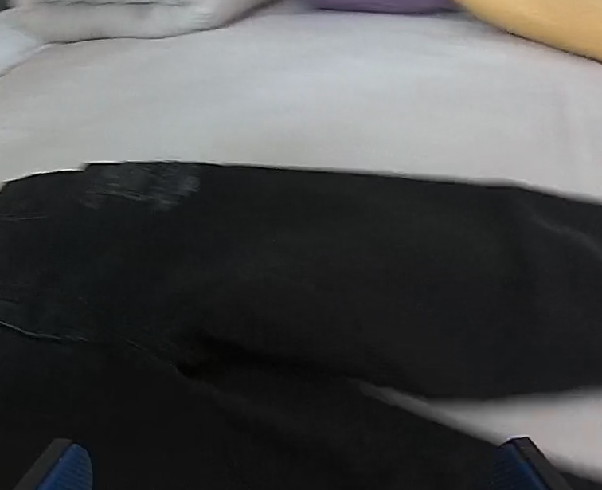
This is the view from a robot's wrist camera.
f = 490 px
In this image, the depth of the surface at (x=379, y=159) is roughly 44.1 centimeters.
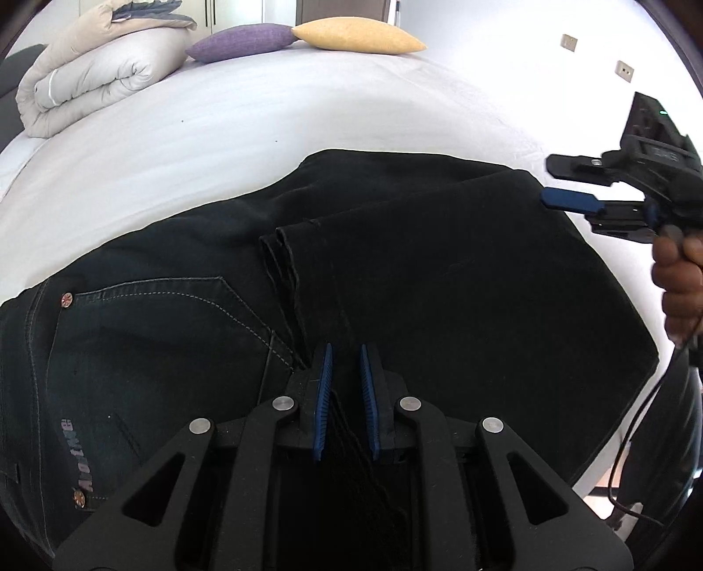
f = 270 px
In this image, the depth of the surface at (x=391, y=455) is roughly 6.9 centimeters.
